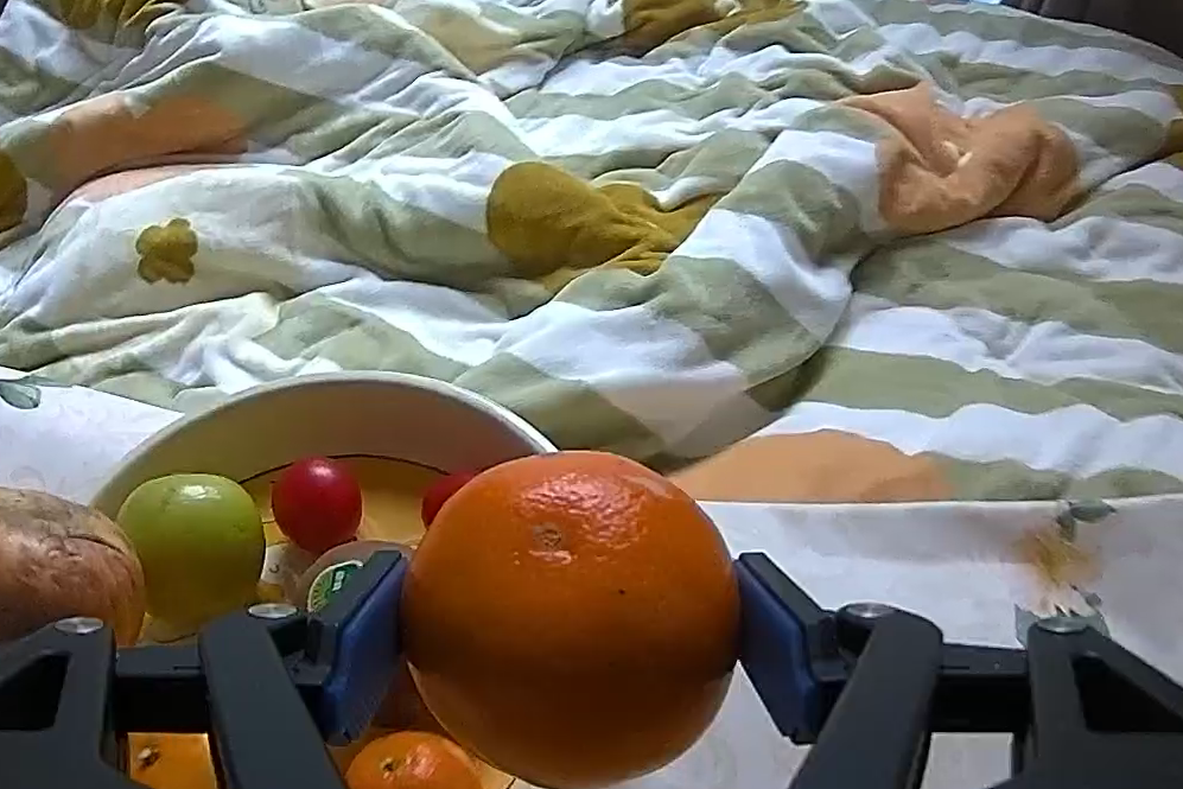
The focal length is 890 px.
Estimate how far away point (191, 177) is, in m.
0.766
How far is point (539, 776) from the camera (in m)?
0.118
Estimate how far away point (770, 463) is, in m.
0.489
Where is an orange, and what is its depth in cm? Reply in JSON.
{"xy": [571, 616], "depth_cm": 11.0}
